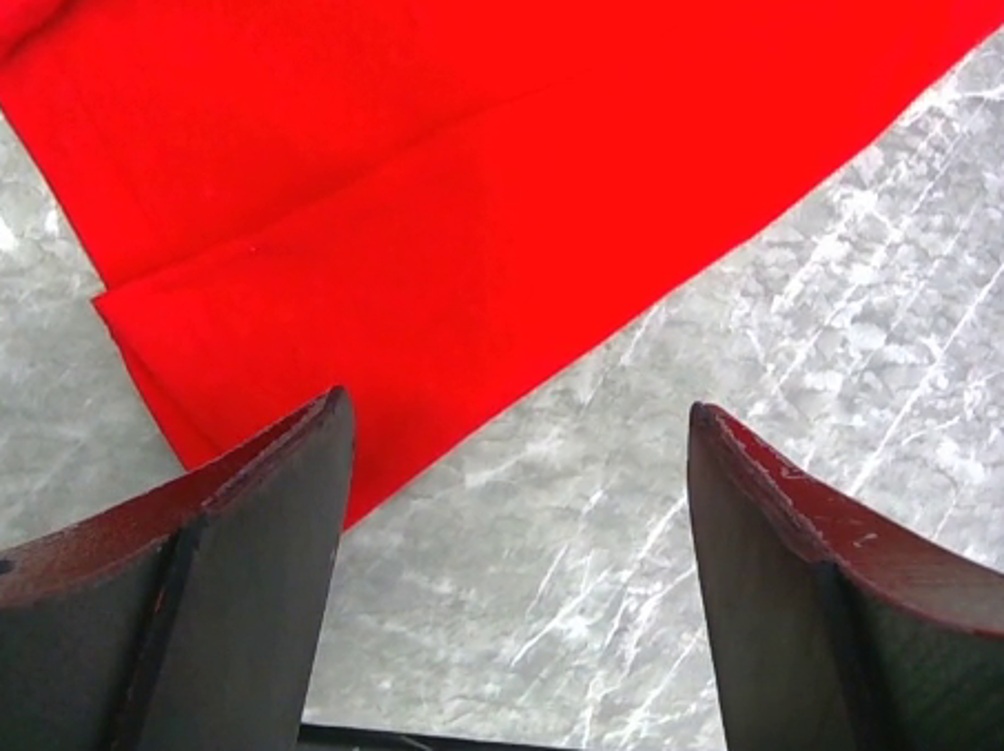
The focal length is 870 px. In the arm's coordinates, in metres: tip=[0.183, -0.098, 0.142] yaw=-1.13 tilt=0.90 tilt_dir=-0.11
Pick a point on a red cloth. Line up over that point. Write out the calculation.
Red cloth: pixel (513, 45)
Going straight down, the gripper lands at: (295, 319)
Offset right in the image ≈ 0.075 m
Offset up in the image ≈ 0.085 m
Image right, in the arm's axes = (cos(yaw), sin(yaw)) = (cos(-1.13), sin(-1.13)) = (0.427, -0.904)
Image up, in the arm's axes = (-sin(yaw), cos(yaw)) = (0.904, 0.427)
Move = offset right * image right + offset up * image up = 0.075 * (0.427, -0.904) + 0.085 * (0.904, 0.427) = (0.109, -0.032) m
New position = tip + move = (0.183, -0.098) + (0.109, -0.032) = (0.292, -0.130) m
Distance to move = sqrt(0.109^2 + (-0.032)^2) = 0.114 m
Already lined up (within 0.02 m)? 0.114 >= 0.02, so no
